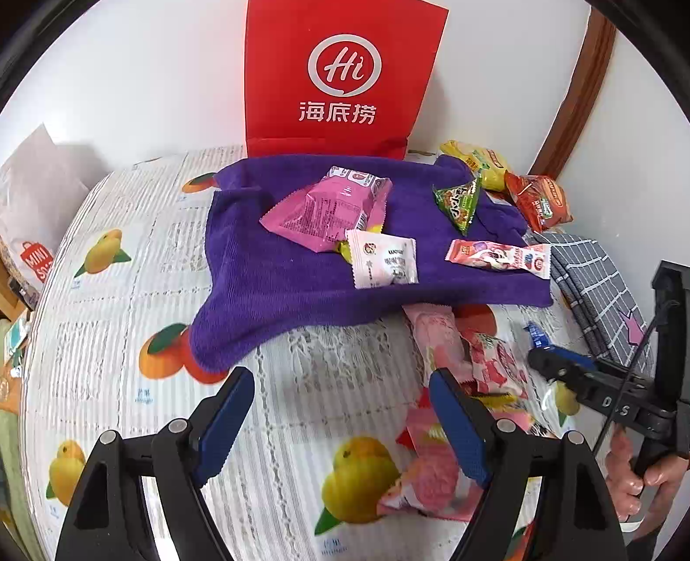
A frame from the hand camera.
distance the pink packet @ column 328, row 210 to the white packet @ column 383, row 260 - 70 millimetres
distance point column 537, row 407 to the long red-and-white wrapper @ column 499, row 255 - 163 millimetres
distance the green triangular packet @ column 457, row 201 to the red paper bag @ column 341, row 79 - 203 millimetres
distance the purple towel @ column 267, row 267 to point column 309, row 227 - 60 millimetres
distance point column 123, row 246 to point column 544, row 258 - 467 millimetres
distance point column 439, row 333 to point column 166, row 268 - 252 millimetres
